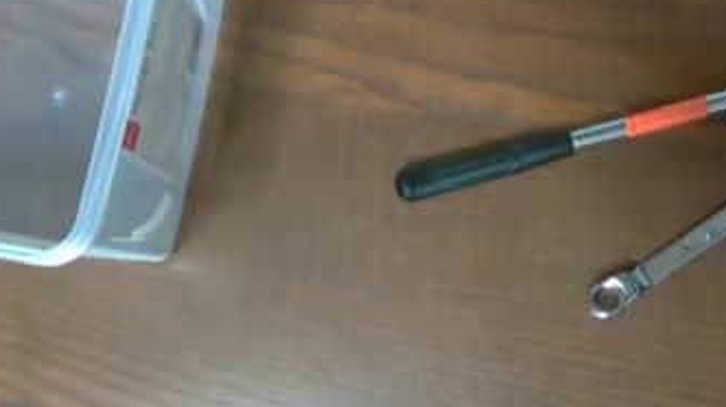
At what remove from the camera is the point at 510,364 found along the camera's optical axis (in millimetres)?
319

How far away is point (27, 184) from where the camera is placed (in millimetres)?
382

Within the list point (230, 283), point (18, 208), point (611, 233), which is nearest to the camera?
point (611, 233)

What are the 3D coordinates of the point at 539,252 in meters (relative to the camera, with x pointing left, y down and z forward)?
(-0.080, 0.023, 0.326)

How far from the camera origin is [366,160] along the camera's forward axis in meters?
0.350

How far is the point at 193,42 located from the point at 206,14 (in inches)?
0.86

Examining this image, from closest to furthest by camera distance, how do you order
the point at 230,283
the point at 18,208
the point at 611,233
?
the point at 611,233 < the point at 230,283 < the point at 18,208

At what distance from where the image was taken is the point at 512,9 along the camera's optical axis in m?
0.351

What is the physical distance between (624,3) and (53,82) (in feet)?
0.978

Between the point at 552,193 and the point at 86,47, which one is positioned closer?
the point at 552,193

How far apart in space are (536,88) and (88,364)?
0.263 metres

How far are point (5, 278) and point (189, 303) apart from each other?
0.354ft

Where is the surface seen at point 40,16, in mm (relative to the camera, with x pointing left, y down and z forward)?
(181, -104, 401)

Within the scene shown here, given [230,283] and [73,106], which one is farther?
[73,106]

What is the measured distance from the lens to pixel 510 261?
0.328m

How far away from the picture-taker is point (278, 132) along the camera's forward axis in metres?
0.362

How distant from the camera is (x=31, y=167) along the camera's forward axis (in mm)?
384

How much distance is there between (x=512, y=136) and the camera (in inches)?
13.34

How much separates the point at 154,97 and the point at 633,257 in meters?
0.220

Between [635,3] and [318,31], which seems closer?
[635,3]

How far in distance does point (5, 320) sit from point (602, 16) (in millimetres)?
340

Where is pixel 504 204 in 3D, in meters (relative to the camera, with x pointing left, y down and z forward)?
(-0.066, 0.001, 0.334)

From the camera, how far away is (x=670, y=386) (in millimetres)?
305
